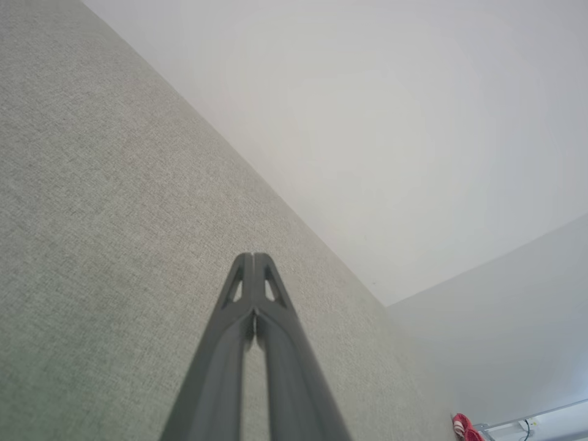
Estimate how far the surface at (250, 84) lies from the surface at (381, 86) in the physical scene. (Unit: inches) 9.8 in
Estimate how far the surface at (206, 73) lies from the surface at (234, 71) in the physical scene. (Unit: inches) 2.2 in
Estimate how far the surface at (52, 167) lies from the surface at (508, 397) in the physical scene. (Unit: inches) 57.0 in
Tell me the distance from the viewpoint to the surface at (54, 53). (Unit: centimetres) 23.1 cm
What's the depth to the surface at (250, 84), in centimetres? 56.6 cm
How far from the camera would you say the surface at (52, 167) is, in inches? 6.8 in
